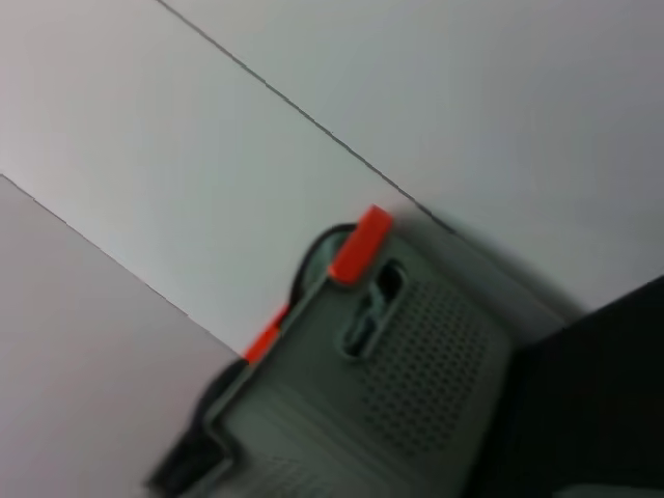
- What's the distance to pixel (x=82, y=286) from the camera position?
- around 87.0 cm
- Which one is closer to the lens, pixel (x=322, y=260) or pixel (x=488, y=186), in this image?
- pixel (x=488, y=186)
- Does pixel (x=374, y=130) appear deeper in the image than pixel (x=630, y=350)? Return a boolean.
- true
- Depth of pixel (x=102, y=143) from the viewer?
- around 76.4 cm
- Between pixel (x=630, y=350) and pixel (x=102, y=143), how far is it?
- around 61.7 cm
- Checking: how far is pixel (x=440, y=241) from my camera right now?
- around 63.9 cm
